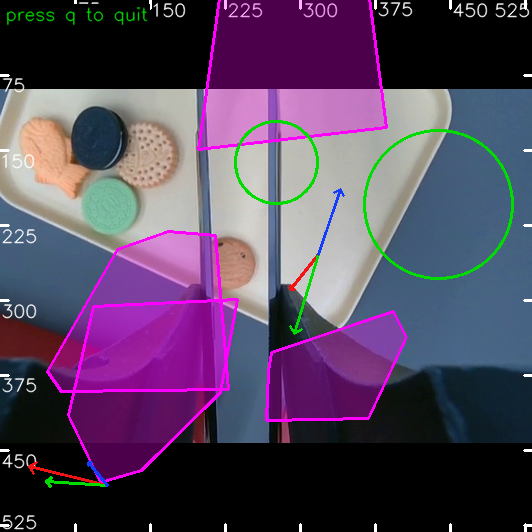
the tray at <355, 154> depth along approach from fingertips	0.15 m
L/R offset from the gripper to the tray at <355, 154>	right 0.08 m
